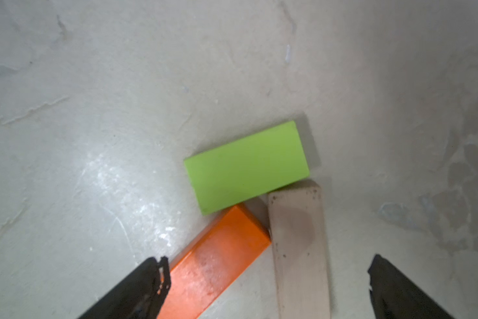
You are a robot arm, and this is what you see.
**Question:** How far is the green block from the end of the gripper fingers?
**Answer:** About 4.8 cm.

